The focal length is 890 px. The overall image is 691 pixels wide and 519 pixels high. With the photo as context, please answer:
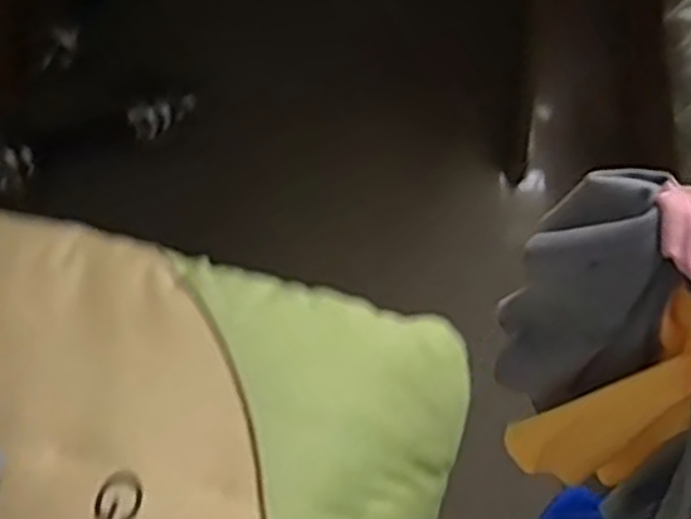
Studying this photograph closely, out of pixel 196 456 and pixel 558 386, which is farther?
pixel 196 456

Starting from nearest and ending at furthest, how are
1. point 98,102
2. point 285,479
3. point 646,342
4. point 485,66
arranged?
point 646,342, point 285,479, point 485,66, point 98,102

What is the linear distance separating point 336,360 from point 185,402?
77 millimetres

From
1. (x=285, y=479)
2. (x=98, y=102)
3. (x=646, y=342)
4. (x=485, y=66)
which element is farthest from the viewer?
(x=98, y=102)

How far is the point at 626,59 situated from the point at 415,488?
0.917 metres

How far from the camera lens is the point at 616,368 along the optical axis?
0.324 m

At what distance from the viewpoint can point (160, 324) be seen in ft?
1.538

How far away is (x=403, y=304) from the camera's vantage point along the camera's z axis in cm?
129.4

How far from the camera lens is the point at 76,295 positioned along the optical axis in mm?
488

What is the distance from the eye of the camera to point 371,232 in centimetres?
130.6

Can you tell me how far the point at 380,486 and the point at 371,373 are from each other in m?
0.057

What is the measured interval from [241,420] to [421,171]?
883mm

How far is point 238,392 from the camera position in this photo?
441 millimetres

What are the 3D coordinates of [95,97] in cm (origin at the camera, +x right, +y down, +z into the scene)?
(-35.6, -23.2, 131.6)

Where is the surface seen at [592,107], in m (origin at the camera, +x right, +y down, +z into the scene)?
(0.369, -0.227, 1.297)

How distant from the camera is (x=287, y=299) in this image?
1.571 ft

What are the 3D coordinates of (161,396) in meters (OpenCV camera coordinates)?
(-0.089, 0.067, 0.443)

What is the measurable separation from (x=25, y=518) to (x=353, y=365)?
0.539ft

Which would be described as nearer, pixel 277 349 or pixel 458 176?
pixel 277 349

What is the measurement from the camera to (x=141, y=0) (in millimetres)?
1271

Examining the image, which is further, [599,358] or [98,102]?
[98,102]

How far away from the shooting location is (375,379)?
17.99 inches

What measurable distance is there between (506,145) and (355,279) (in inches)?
11.73
